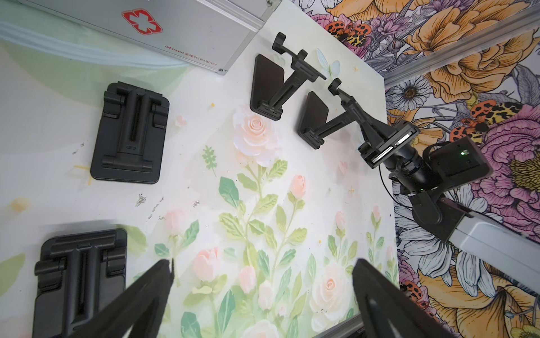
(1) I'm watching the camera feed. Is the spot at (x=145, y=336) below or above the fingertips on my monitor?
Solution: The spot at (x=145, y=336) appears below the fingertips in the picture.
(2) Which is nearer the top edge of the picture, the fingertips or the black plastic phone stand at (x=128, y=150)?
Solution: The black plastic phone stand at (x=128, y=150) is closer to the top edge than the fingertips.
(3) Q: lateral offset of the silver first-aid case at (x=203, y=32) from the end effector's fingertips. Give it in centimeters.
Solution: 8 cm left or so.
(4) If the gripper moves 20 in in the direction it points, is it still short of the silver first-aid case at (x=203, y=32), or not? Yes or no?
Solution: No.
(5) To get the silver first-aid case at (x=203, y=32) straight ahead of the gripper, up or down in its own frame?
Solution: Move the gripper up.
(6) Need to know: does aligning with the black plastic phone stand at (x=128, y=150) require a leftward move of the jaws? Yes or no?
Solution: Yes.
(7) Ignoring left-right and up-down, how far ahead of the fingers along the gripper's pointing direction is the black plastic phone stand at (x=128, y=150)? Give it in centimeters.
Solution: 14 cm in the pointing direction.
